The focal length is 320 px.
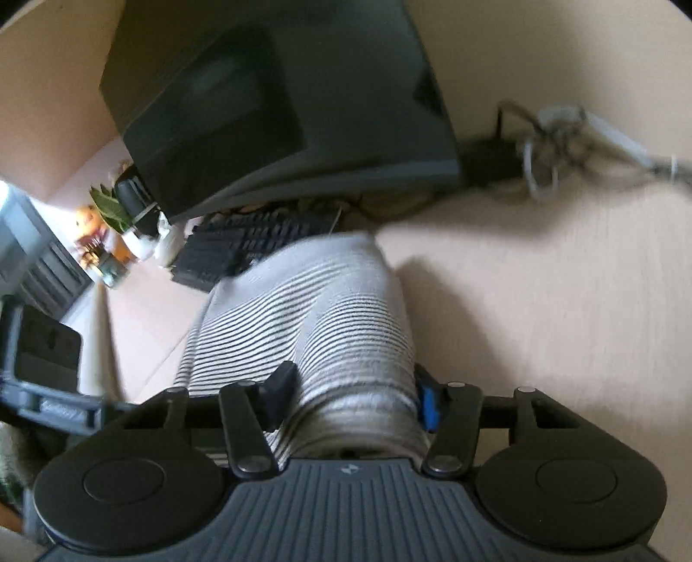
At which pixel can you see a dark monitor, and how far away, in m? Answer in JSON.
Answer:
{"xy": [281, 108], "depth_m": 0.223}

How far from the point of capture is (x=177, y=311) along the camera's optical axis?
493mm

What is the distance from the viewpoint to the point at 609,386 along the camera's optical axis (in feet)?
0.47

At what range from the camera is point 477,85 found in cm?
29.7

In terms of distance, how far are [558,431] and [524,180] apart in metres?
0.33

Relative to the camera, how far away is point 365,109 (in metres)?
0.18

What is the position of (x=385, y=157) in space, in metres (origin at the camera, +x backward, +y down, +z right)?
(-0.201, -0.090, 0.021)

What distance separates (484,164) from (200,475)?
1.189ft

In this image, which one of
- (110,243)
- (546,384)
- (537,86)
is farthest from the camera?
(110,243)

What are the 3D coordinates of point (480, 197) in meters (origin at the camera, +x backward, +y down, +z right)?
(-0.327, -0.106, 0.137)

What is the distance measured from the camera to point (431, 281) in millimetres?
275

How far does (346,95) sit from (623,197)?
0.27m

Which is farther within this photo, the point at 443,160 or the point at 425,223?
the point at 425,223

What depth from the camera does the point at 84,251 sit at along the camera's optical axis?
3.850ft

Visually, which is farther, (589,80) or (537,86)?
(537,86)

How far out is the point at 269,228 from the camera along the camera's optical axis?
39.5cm

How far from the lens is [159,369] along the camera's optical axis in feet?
1.29

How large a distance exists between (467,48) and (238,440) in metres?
0.39
